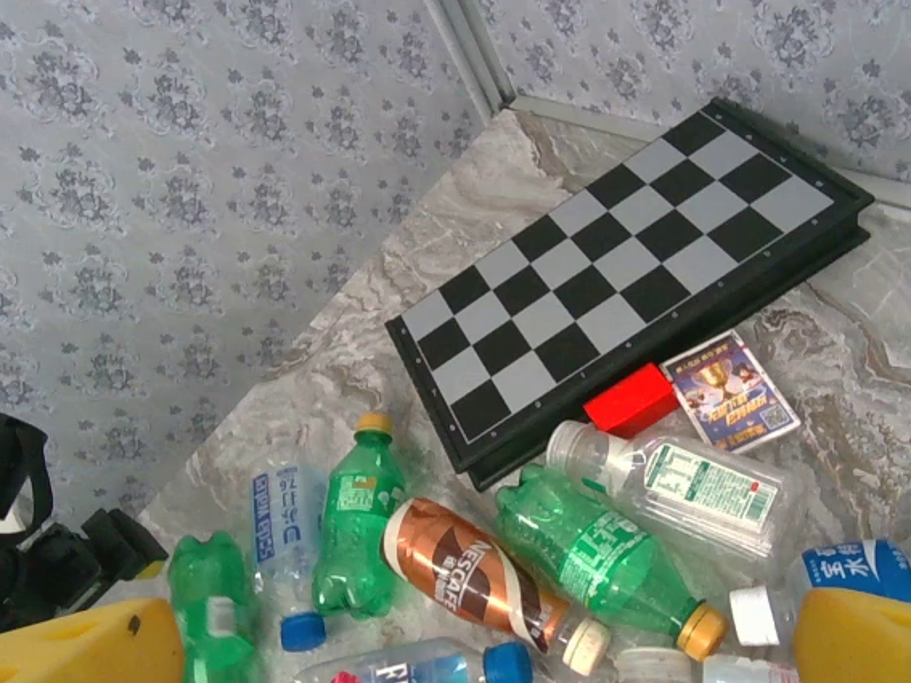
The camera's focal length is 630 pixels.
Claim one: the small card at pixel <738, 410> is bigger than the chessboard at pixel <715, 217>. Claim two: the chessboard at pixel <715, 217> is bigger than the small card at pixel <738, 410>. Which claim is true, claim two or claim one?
Claim two
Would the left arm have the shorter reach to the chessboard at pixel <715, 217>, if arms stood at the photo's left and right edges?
No
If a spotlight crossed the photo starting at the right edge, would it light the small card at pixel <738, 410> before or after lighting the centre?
Before
